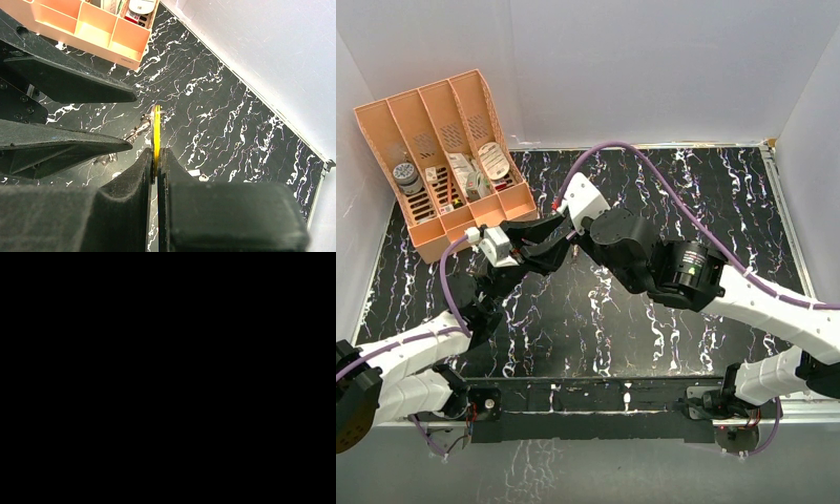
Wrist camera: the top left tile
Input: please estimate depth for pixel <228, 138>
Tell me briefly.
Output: 23.7 inches or so.
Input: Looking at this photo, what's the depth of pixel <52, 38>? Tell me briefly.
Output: It's roughly 19.3 inches from the lens.
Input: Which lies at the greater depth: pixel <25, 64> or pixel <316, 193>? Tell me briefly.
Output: I'd go with pixel <316, 193>.
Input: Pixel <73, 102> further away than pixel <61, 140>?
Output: yes
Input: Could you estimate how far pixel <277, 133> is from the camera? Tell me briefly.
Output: Pixel <277, 133> sits about 26.9 inches away.
